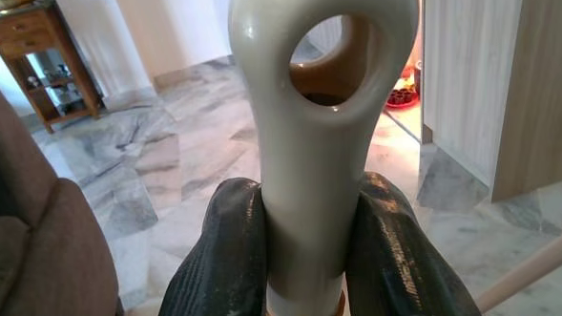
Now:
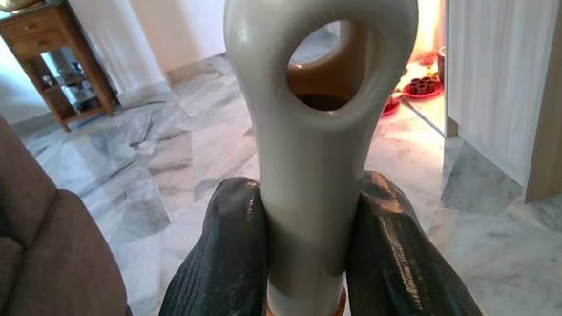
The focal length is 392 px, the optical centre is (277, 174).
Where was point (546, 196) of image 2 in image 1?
[510, 196]
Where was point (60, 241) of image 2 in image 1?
[62, 225]
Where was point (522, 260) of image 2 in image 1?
[489, 251]
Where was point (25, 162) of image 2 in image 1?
[31, 150]
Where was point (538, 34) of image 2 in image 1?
[502, 50]
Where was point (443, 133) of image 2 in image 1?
[419, 139]
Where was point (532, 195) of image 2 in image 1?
[498, 195]
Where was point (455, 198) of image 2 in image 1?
[430, 197]
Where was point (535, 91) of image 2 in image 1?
[500, 100]
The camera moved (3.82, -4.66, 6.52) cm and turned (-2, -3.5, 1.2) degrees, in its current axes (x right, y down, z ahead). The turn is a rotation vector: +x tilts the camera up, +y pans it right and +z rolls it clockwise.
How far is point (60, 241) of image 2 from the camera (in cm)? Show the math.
Same point in image 1: (62, 225)
Lens distortion: small
Without the rotation = (62, 225) rotated by (2, 3.5, -1.2) degrees = (94, 214)
Parallax in x = 94 - 60 = 34 px
Pixels from centre = 94 - 277 = -183 px
Depth = (focal length * move right - pixels from centre * move ahead) / parallax = (392 * 3.82 - (-183) * 6.52) / 34 = (1497.44 - (-1193.16)) / 34 = 2690.6 / 34 = 79.1 cm
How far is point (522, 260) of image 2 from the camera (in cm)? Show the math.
Same point in image 1: (489, 251)
Lens distortion: small
Without the rotation = (489, 251) rotated by (2, 3.5, -1.2) degrees = (521, 235)
Parallax in y = 235 - 260 = -25 px
Pixels from centre = 235 - 174 = 61 px
Depth = (focal length * move down - pixels from centre * move ahead) / parallax = (392 * (-4.66) - 61 * 6.52) / (-25) = (-1826.72 - 397.72) / (-25) = -2224.44 / (-25) = 89.0 cm
